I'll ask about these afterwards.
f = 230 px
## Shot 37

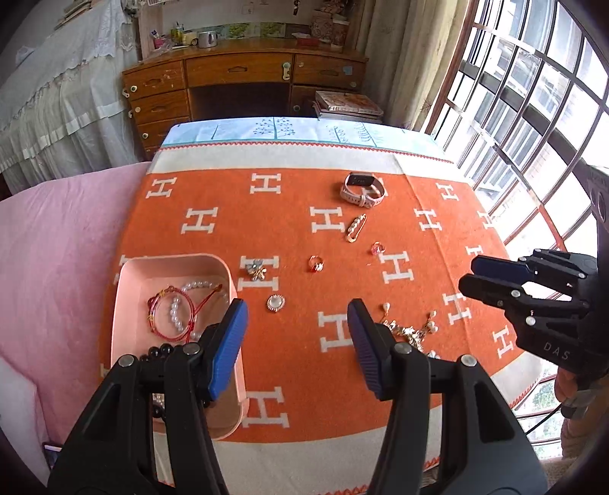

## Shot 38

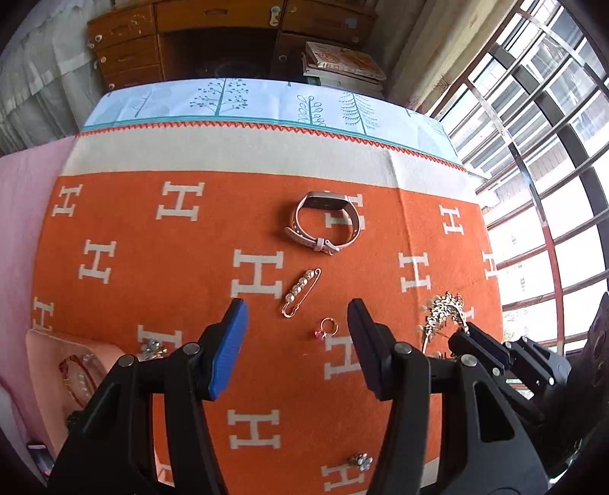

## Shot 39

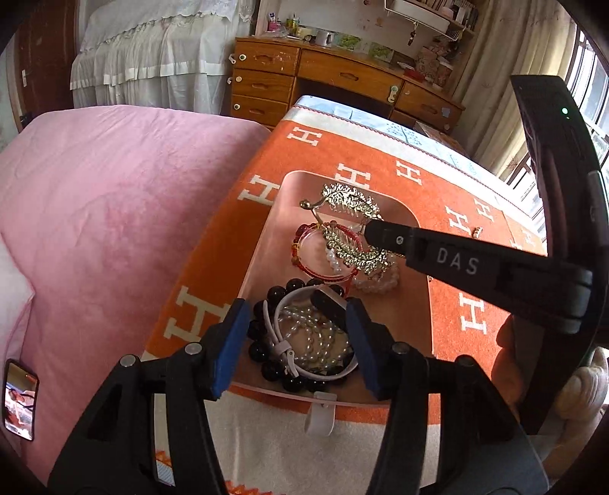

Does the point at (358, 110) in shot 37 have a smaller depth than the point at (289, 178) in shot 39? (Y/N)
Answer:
N
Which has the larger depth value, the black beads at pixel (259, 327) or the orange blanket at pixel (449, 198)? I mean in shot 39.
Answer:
The orange blanket
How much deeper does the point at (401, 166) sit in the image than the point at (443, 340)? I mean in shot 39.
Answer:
6.6 inches
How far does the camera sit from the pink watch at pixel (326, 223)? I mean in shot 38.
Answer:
9.5 inches
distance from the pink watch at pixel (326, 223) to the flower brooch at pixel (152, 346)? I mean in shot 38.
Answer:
8.2 inches
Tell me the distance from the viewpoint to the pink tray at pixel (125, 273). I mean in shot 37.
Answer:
7.9 inches
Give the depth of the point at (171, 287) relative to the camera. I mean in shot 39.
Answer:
11.7 inches
